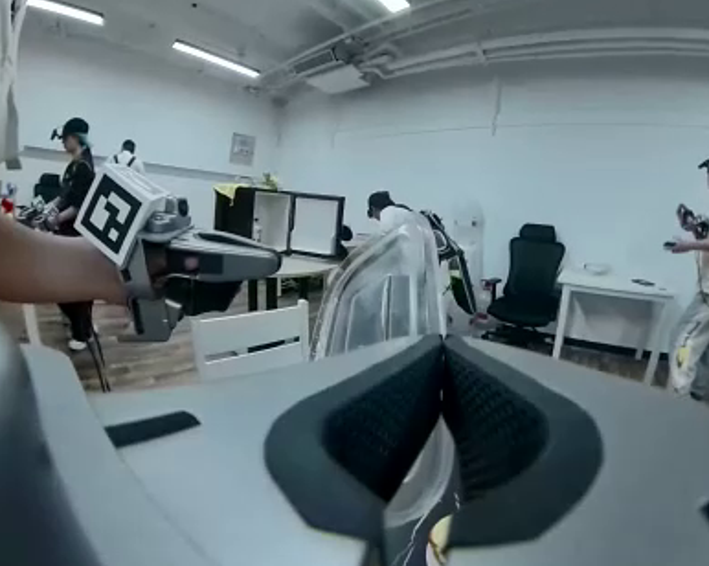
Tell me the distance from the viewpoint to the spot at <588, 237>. approximately 177.3 centimetres
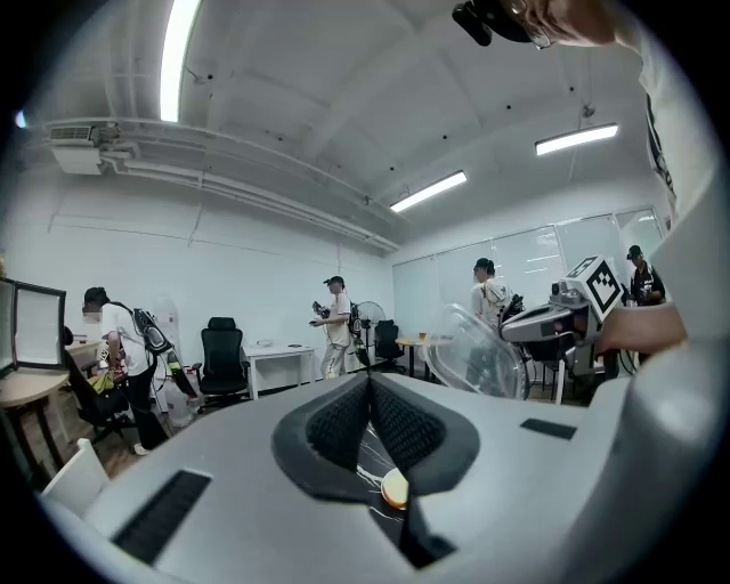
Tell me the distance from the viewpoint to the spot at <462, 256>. approximately 278.2 centimetres
